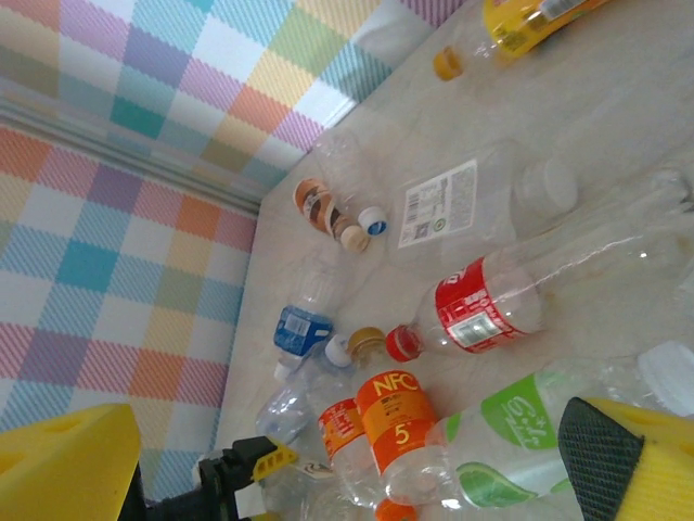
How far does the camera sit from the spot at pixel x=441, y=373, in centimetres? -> 36.9
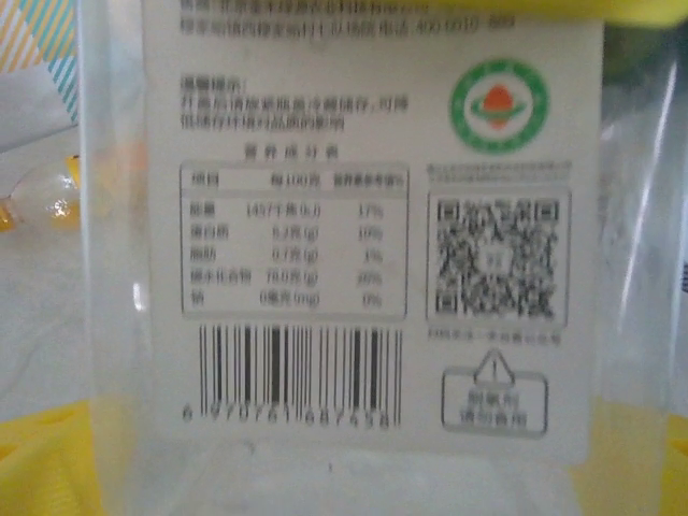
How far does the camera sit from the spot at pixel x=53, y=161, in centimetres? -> 47.1
